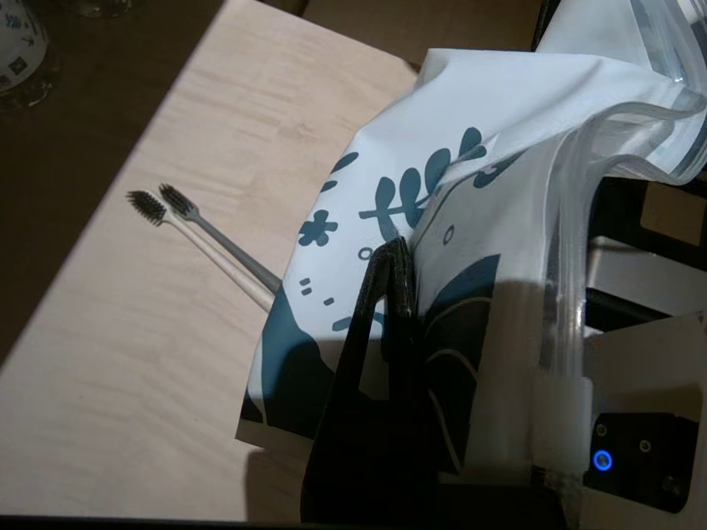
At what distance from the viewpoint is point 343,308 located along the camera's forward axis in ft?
0.377

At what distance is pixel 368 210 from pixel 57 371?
0.236m

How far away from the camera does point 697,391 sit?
0.739 ft

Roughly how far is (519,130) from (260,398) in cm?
8.7

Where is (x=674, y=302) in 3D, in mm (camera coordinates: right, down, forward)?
(277, 32, 405)

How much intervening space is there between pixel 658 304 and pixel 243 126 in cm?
36.6

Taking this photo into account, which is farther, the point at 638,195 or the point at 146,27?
the point at 638,195

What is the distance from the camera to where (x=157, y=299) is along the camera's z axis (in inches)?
11.36

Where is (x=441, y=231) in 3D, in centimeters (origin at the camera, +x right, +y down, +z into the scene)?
(1.9, -0.7, 10.5)

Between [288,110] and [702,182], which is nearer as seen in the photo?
[288,110]

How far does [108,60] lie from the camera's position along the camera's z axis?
1.083 ft

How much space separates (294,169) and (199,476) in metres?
0.192

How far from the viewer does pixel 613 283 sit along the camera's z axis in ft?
1.336

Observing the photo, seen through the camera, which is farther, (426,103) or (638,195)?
(638,195)

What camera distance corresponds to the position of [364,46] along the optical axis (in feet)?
1.145

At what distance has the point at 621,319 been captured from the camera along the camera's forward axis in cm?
40.3

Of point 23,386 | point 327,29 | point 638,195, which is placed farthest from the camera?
point 638,195

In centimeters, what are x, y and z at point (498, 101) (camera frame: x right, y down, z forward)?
(3.7, -4.2, 12.2)

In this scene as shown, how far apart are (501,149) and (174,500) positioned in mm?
251

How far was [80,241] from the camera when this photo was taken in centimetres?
29.5

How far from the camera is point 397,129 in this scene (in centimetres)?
13.6

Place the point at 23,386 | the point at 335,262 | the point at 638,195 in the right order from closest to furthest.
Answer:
the point at 335,262 → the point at 23,386 → the point at 638,195

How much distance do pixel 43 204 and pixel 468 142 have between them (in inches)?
11.08
